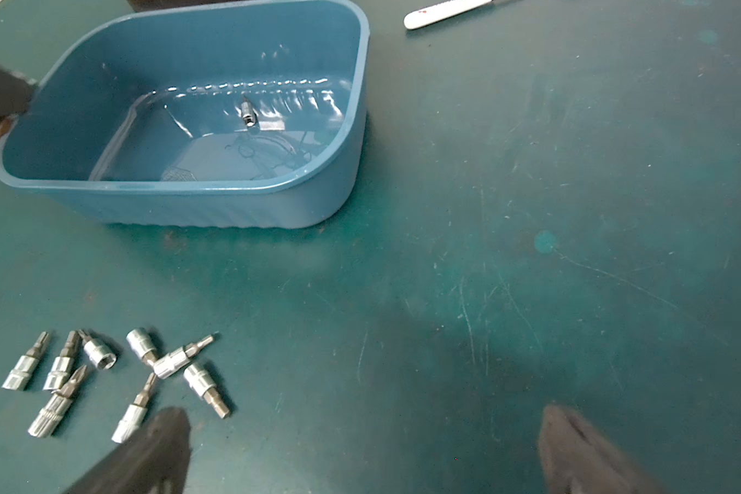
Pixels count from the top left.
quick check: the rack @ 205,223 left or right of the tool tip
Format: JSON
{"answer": null}
In the image from the wrist camera, what shift lines the gripper up on the storage box @ 192,201? Report lengths in cm. Format: JSON Count left and up as positive.
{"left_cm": 10.2, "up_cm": 0.1}
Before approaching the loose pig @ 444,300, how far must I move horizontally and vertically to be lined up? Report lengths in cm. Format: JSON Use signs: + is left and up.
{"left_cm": null, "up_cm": null}
